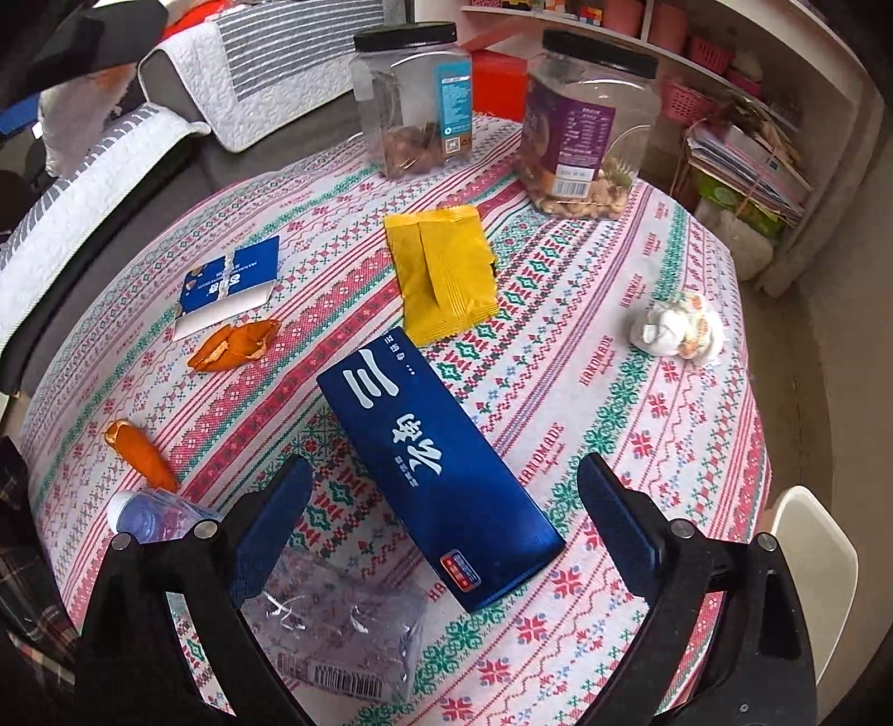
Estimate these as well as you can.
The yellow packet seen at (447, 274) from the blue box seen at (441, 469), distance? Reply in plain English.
Roughly 4.9 inches in a straight line.
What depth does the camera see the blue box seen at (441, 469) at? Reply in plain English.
Maybe 4.5 inches.
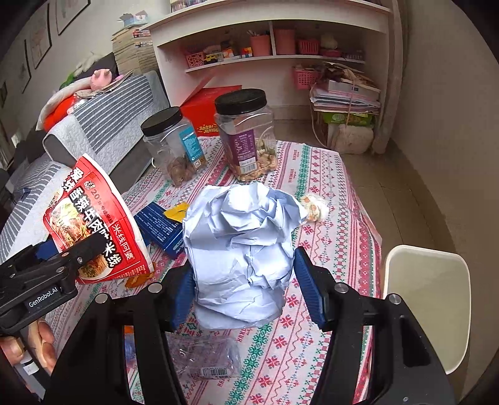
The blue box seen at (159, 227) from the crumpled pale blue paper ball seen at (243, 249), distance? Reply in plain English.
Roughly 9.4 inches in a straight line.
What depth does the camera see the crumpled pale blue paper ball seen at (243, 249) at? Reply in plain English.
Maybe 3.8 inches.
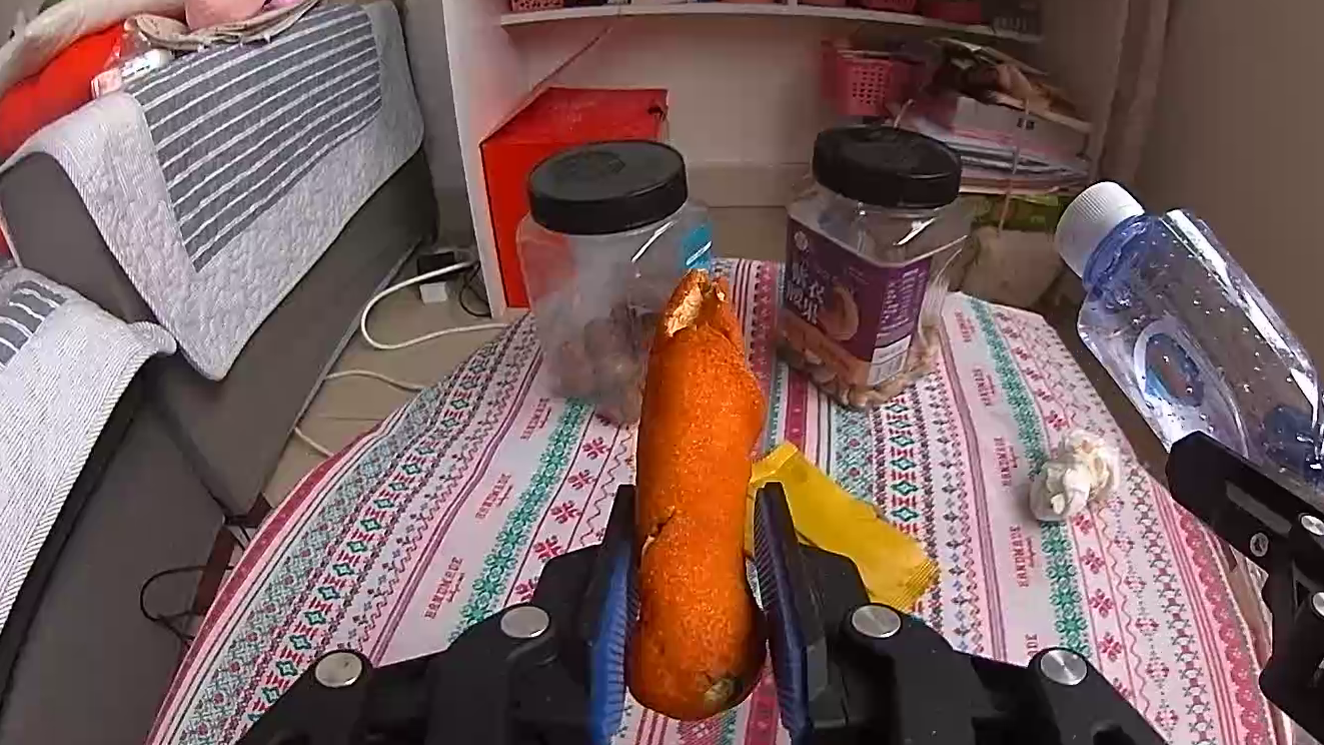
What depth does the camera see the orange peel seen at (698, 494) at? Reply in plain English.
Maybe 4.0 inches.
